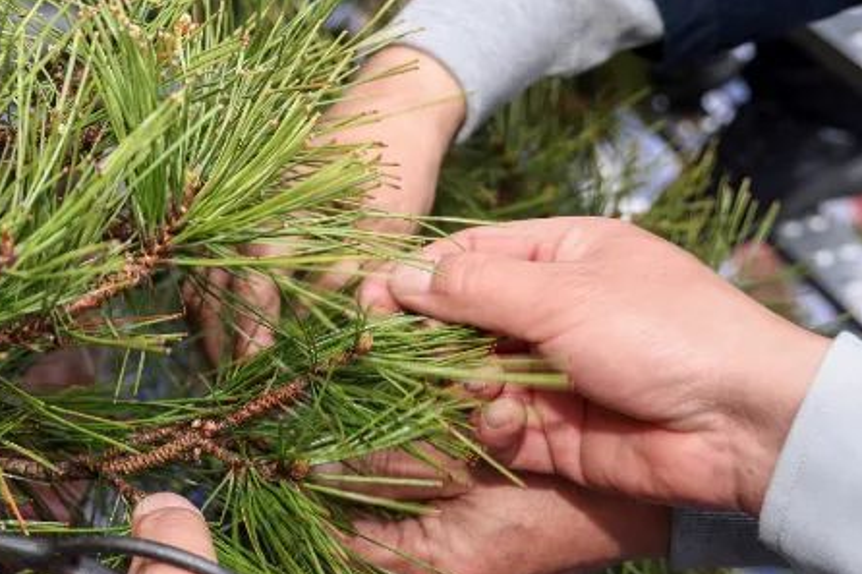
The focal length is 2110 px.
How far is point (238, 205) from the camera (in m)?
0.624
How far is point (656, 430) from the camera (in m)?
0.745
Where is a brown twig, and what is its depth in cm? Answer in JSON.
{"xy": [205, 433], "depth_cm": 67.1}
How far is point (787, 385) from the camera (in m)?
0.711
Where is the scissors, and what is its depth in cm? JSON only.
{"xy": [37, 551], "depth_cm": 63.7}
